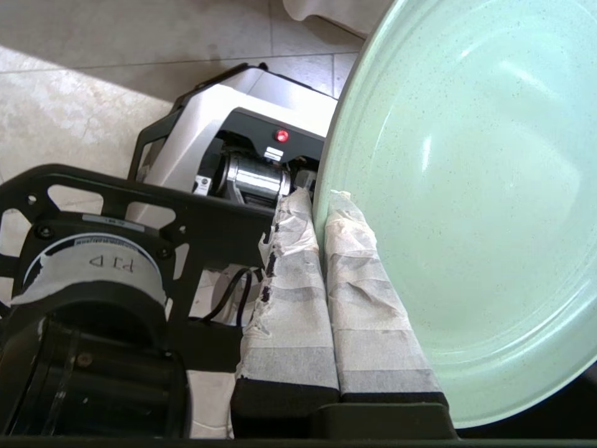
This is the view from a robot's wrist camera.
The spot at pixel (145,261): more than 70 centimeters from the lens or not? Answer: No
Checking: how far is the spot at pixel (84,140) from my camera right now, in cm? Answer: Roughly 102.2 centimeters.
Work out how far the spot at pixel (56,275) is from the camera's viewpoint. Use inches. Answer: Approximately 9.9 inches.
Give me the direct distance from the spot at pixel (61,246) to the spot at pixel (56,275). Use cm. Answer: Just about 4.8 centimeters.
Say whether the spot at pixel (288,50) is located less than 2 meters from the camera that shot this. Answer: Yes
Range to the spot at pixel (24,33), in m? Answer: That's 0.896 meters.
